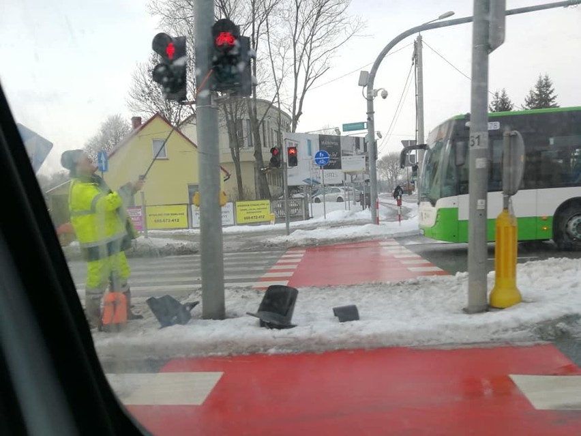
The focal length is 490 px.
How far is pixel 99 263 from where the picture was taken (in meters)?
5.10

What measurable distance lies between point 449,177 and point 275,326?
7.15 meters

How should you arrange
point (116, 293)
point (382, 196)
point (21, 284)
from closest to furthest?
1. point (21, 284)
2. point (116, 293)
3. point (382, 196)

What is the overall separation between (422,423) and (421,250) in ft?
33.6

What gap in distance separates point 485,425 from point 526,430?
9.9 inches

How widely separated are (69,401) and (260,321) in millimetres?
3467

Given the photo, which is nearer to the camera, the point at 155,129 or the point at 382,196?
the point at 155,129

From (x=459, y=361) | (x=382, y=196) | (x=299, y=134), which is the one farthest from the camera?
(x=382, y=196)

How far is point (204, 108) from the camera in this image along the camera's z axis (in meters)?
5.75

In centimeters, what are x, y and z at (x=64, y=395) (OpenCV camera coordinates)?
(-102, 80, 219)

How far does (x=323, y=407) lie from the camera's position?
367 cm

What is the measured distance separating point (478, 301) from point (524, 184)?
6156mm

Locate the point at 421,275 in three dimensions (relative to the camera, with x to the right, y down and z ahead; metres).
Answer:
(2.52, 1.10, 9.35)

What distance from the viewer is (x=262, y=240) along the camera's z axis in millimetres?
16562

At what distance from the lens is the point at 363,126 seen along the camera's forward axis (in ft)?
57.2

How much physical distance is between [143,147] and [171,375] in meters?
3.25

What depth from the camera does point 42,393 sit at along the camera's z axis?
2076 mm

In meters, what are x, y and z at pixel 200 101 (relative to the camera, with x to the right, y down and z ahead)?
(-1.07, -1.38, 5.75)

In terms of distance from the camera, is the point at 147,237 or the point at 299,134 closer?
the point at 147,237

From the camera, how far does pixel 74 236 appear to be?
175 inches

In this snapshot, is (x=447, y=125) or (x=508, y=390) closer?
(x=508, y=390)

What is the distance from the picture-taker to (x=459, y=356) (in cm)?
468

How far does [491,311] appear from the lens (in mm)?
5742
